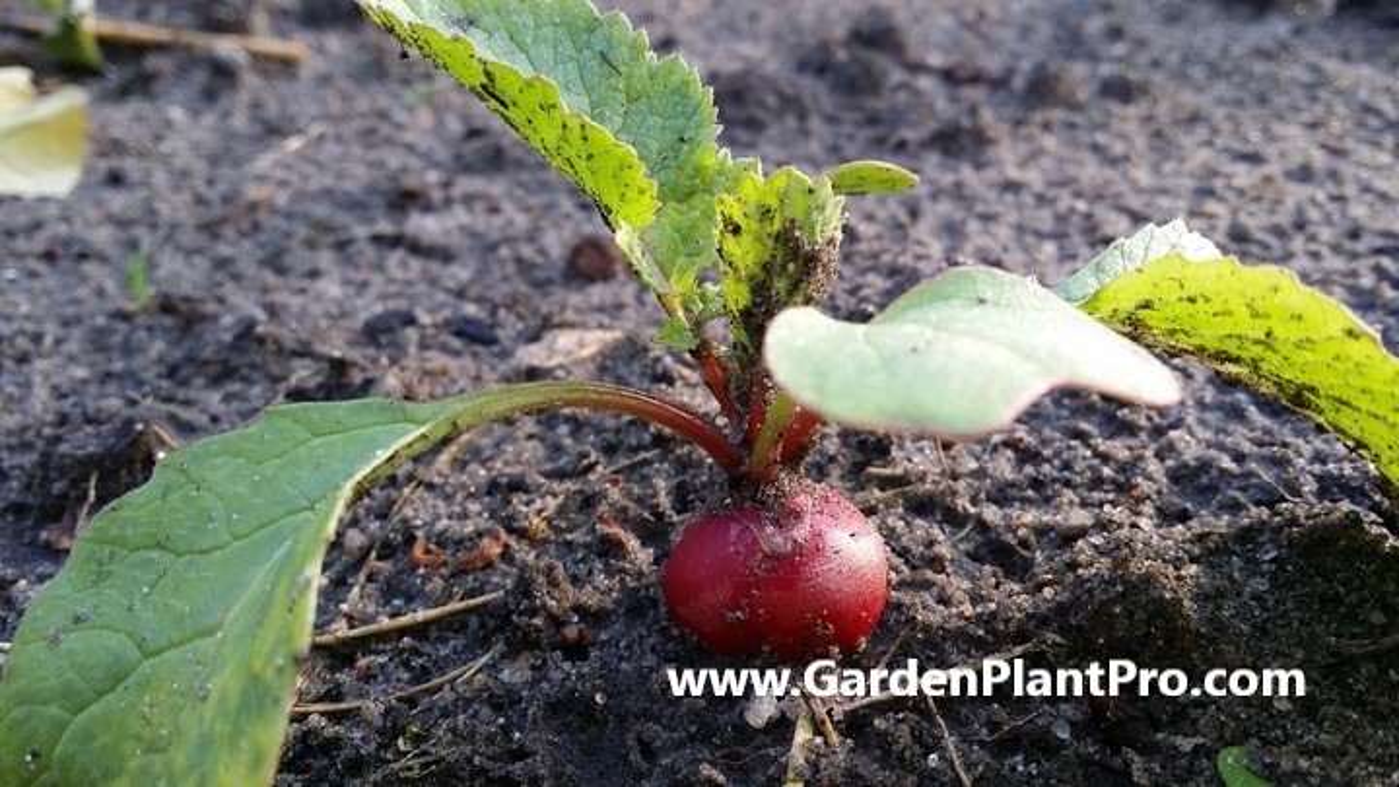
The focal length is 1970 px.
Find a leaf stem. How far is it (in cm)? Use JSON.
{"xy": [624, 407], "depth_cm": 22.5}
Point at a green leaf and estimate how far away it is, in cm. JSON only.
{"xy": [956, 356], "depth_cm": 18.1}
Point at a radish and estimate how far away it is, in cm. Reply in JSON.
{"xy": [780, 578], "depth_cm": 21.6}
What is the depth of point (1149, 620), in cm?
22.1
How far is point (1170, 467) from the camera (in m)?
0.253
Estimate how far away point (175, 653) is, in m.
0.202
